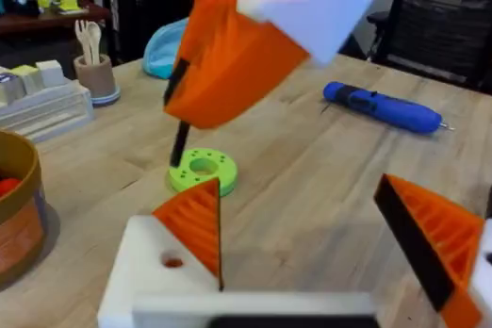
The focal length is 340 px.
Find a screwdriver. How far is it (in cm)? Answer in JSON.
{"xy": [400, 112], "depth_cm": 58.5}
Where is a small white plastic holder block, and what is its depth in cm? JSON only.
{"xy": [52, 72], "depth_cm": 51.0}
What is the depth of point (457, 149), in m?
0.565
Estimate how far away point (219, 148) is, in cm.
51.4
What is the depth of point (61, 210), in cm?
39.1
